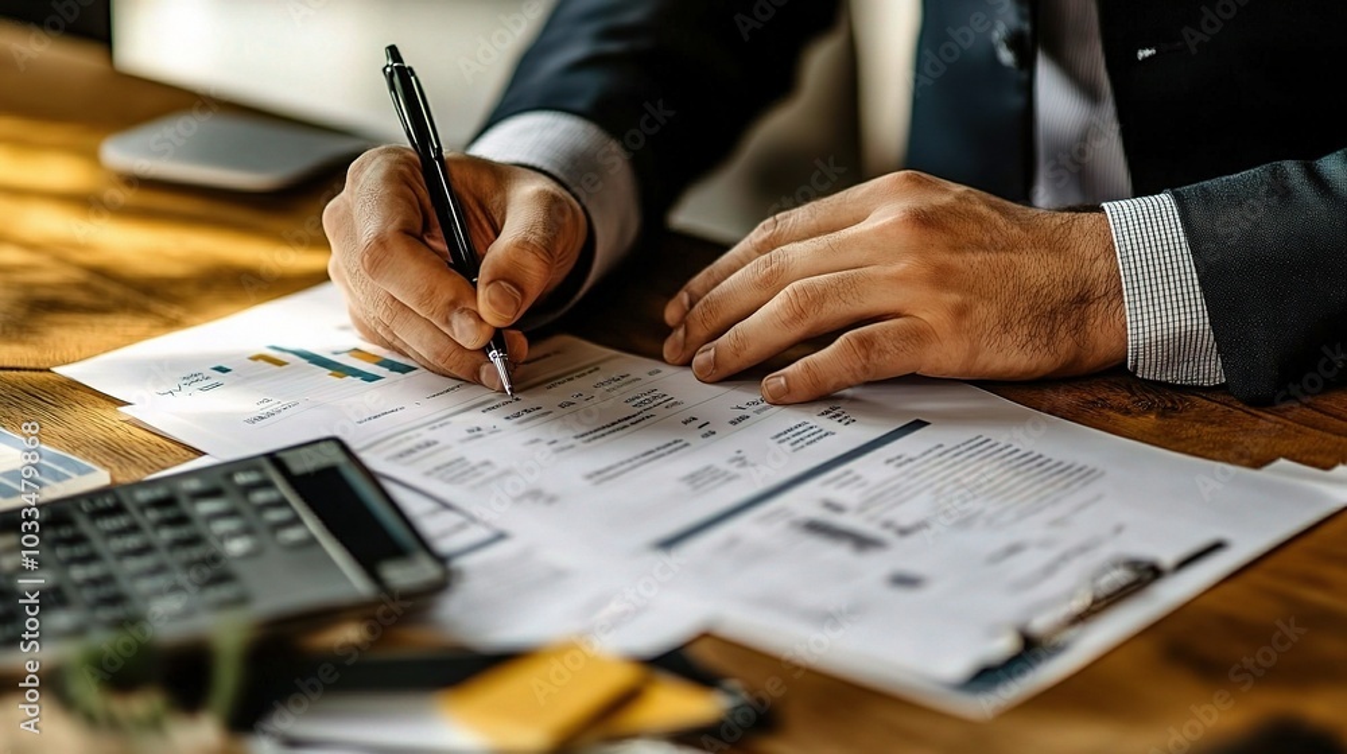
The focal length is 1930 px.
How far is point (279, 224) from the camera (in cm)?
83.4
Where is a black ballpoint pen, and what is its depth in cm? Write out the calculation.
Pixel: (441, 187)
Edge pixels: (389, 45), (511, 395)
Size in pixels = √((511 − 389)² + (395 − 45)²) = 371 px
Physical size ≈ 13.0 cm
Distance = focal length × physical size ÷ size in pixels = 1930 × 13.0 ÷ 371 = 67.6 cm
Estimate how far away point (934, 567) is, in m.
0.541
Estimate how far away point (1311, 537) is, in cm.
56.7
